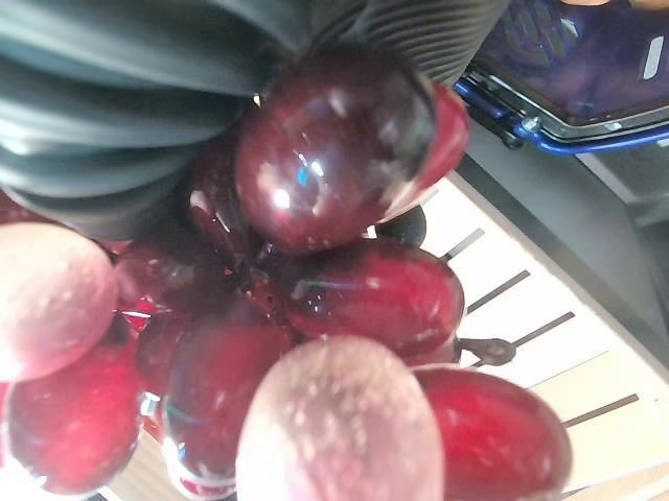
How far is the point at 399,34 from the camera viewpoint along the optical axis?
6.8 cm

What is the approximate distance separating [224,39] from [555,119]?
345mm

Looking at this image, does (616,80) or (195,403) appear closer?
(195,403)

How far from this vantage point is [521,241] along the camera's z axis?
286 millimetres

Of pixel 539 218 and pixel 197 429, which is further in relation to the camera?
pixel 539 218

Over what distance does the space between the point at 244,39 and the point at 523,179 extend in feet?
1.12

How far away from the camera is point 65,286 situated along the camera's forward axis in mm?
60

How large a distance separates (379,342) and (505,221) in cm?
27.1

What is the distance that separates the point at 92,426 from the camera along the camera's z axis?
0.07m

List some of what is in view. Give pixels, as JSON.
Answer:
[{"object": "grapes", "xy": [335, 145]}]

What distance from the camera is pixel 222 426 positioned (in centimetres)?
6.3

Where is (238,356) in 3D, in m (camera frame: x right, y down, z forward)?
(-0.015, 0.018, 0.065)

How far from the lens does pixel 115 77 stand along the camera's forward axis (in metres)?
0.05

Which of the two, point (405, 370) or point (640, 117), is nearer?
point (405, 370)

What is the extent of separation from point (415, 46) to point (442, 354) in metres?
0.07

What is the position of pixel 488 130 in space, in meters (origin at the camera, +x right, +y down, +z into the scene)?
(0.162, -0.126, 0.313)

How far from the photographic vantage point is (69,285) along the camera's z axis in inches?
2.37

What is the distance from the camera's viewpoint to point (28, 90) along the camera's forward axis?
44 mm
